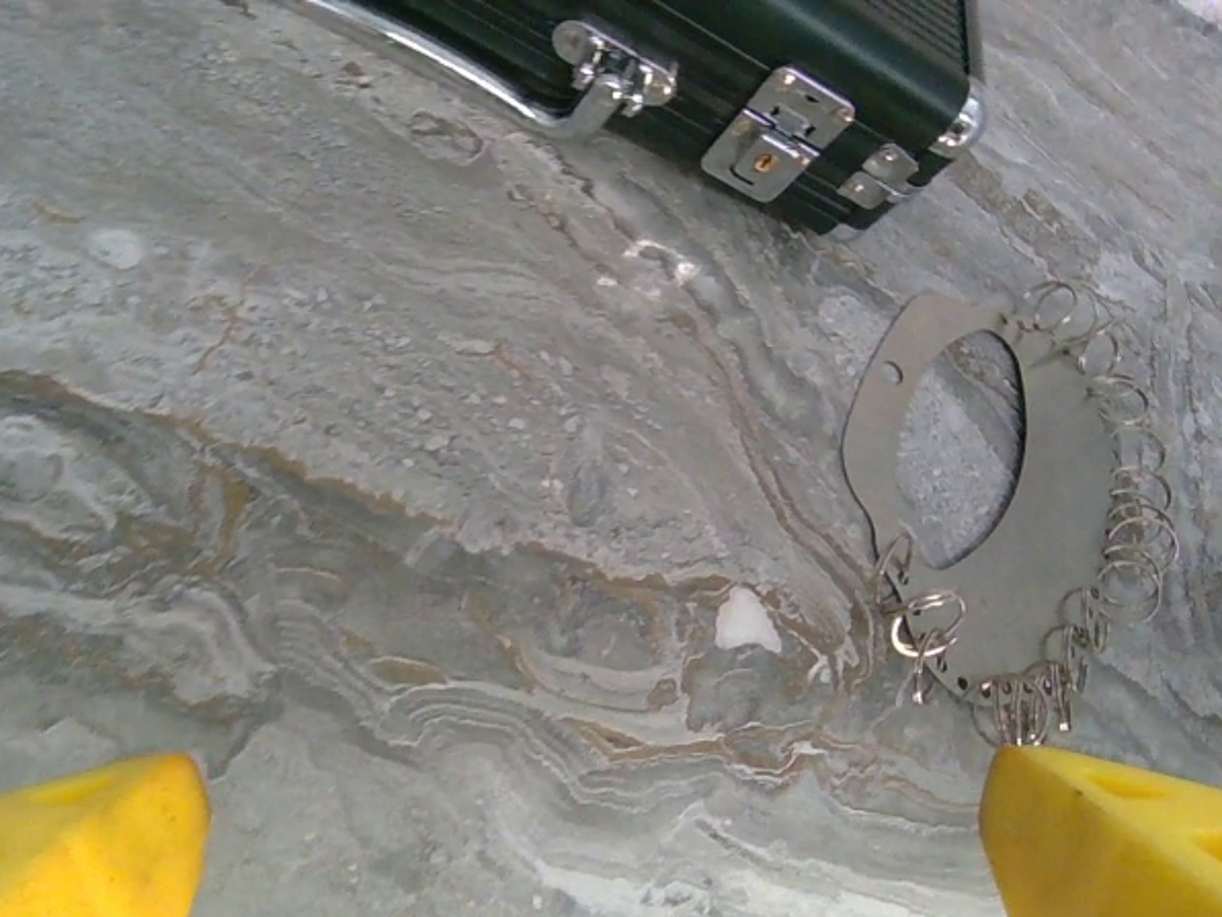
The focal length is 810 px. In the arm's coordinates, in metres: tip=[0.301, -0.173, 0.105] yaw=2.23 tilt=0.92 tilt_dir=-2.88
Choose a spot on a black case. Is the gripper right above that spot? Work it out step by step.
Black case: at (821, 107)
Where the gripper would land: (396, 803)
Gap right in the picture ≈ 0.089 m
Gap up in the picture ≈ 0.178 m
Picture right, in the arm's axes = (cos(yaw), sin(yaw)) = (cos(2.23), sin(2.23)) = (-0.612, 0.790)
Picture up, in the arm's axes = (-sin(yaw), cos(yaw)) = (-0.790, -0.612)
Move = gap right × picture right + gap up × picture up = 0.089 × (-0.612, 0.790) + 0.178 × (-0.790, -0.612) = (-0.195, -0.039) m
Goal = tip + move = (0.301, -0.173) + (-0.195, -0.039) = (0.106, -0.212) m
Distance to move = √((-0.195)² + (-0.039)²) = 0.199 m
Lined up (within 0.02 m)? 0.199 ≥ 0.02, so no
